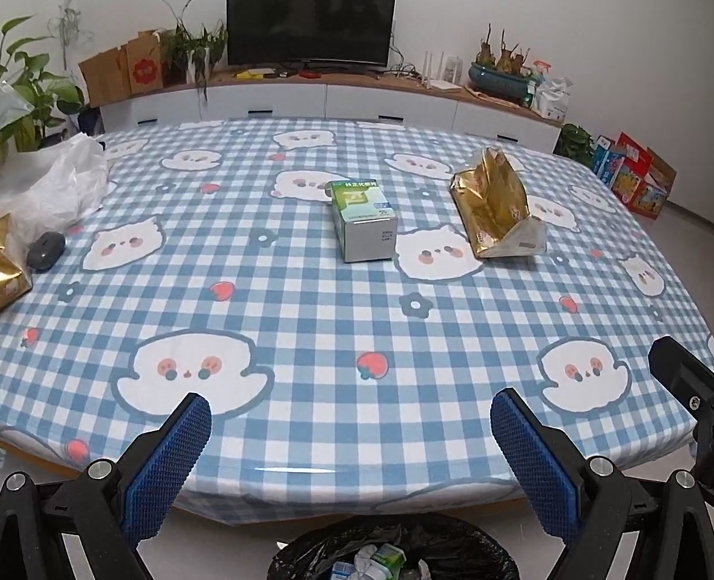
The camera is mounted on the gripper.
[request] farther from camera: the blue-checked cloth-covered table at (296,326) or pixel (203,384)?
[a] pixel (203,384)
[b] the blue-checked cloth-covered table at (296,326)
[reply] b
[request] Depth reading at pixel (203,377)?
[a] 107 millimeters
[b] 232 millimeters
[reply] b
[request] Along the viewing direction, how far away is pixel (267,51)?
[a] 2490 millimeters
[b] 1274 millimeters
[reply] b
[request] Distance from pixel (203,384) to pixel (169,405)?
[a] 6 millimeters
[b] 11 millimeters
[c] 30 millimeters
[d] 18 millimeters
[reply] c
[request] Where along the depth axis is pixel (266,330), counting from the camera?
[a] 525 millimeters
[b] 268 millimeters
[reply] b
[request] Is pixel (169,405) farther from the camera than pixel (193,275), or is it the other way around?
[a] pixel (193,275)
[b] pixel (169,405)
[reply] a
